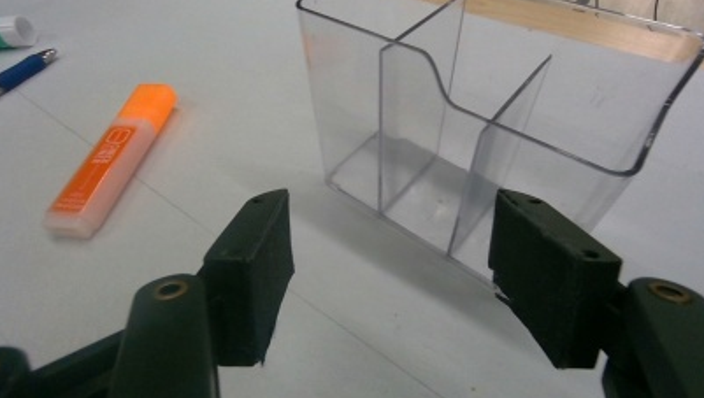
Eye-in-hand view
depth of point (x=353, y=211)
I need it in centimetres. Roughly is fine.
21
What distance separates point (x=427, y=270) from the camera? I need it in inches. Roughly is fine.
7
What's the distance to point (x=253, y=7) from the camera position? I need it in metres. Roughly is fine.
0.37
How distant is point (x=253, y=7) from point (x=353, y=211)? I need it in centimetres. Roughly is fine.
27
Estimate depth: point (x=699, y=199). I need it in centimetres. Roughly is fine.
20
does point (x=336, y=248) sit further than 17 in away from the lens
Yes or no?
No
